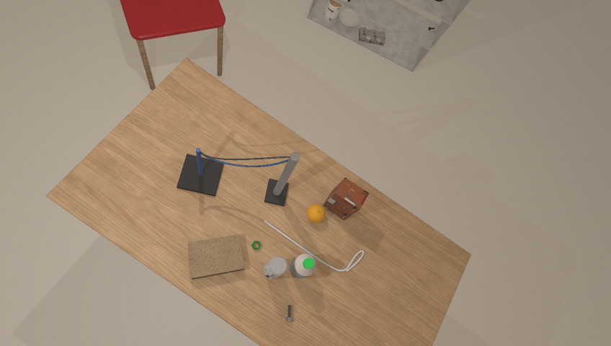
how far is the can at (275, 267) from the box at (215, 256) in real life
Give it in cm.
Answer:
roughly 19.4cm
Checking: how far is the bottle at (302, 266) from my camera right now in cm?
Answer:
roughly 110.4cm
I need to know which is nearer the camera, point (213, 179) or the can at (275, 267).
Answer:
the can at (275, 267)
Please tell me the depth of the box at (215, 256) as seen from the camera. Give it in cm.
Answer:
roughly 113.7cm
depth of point (237, 259)
Give it in cm.
Answer:
roughly 114.8cm
How distant is point (286, 320) from the bottle at (302, 266) in cm?
Answer:
roughly 18.3cm
Length of the straight line joining point (237, 259) and point (328, 266) in cm?
Answer:
roughly 29.4cm
